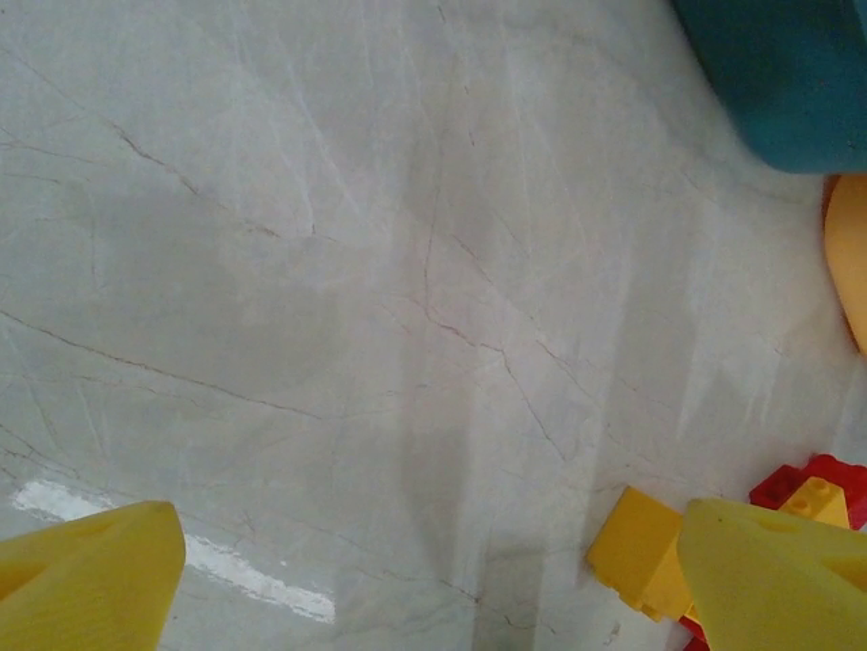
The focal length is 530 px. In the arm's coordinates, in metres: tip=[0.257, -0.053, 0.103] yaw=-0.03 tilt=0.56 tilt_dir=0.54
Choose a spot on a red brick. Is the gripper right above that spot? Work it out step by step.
Red brick: at (786, 484)
Going straight down, the gripper lands at: (300, 401)
Error right in the image ≈ 0.255 m
Error up in the image ≈ -0.081 m
Image right, in the arm's axes = (cos(yaw), sin(yaw)) = (cos(-0.03), sin(-0.03)) = (1.000, -0.030)
Image up, in the arm's axes = (-sin(yaw), cos(yaw)) = (0.030, 1.000)
Move = error right × image right + error up × image up = 0.255 × (1.000, -0.030) + (-0.081) × (0.030, 1.000) = (0.253, -0.089) m
Target = tip + move = (0.257, -0.053) + (0.253, -0.089) = (0.510, -0.142) m
Length of the move = √(0.253² + (-0.089)²) = 0.268 m
Lined up (within 0.02 m)? 0.268 ≥ 0.02, so no
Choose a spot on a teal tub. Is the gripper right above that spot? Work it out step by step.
Teal tub: at (793, 68)
Going straight down, the gripper lands at: (300, 401)
Error right in the image ≈ 0.164 m
Error up in the image ≈ 0.108 m
Image right, in the arm's axes = (cos(yaw), sin(yaw)) = (cos(-0.03), sin(-0.03)) = (1.000, -0.030)
Image up, in the arm's axes = (-sin(yaw), cos(yaw)) = (0.030, 1.000)
Move = error right × image right + error up × image up = 0.164 × (1.000, -0.030) + 0.108 × (0.030, 1.000) = (0.167, 0.103) m
Target = tip + move = (0.257, -0.053) + (0.167, 0.103) = (0.424, 0.050) m
Length of the move = √(0.167² + 0.103²) = 0.196 m
Lined up (within 0.02 m)? 0.196 ≥ 0.02, so no
